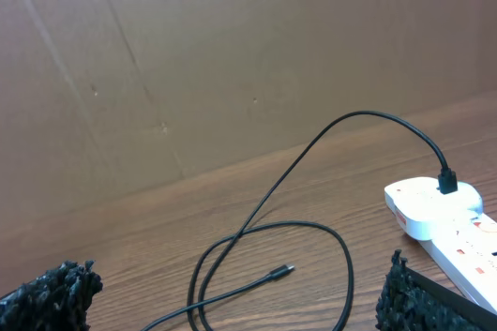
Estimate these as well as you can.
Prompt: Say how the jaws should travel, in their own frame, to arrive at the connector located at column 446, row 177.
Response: Go 18.9 centimetres to the right, 5.2 centimetres down and 17.7 centimetres forward.

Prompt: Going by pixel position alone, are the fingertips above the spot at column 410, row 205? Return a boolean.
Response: False.

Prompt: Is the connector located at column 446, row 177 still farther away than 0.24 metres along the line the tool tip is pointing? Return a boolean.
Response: false

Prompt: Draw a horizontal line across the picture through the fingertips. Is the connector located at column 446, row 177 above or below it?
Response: In the picture, the connector located at column 446, row 177 is above the fingertips.

